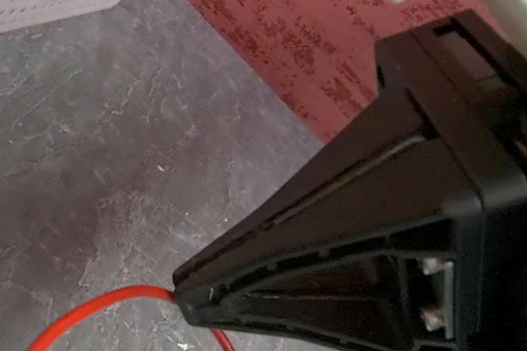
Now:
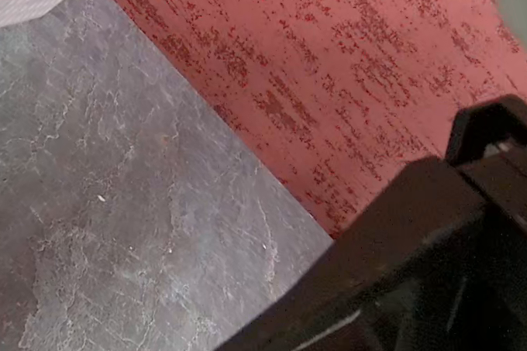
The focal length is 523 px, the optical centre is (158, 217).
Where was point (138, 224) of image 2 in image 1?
[195, 193]
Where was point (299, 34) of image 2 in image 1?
[367, 19]
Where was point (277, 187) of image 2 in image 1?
hidden
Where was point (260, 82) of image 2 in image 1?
[327, 70]
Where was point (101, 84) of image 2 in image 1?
[166, 69]
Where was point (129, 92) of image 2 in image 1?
[192, 77]
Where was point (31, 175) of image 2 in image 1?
[96, 144]
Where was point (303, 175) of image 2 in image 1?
hidden
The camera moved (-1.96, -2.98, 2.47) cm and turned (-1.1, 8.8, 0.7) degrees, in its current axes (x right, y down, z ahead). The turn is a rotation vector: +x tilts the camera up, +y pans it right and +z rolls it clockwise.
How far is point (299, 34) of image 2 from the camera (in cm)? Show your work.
In image 1: (367, 19)
Lens distortion: small, but non-square pixels can throw off triangulation
Depth ≈ 61.6 cm
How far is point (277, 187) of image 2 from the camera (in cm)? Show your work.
In image 1: hidden, so can't triangulate
Depth ≈ 60.6 cm
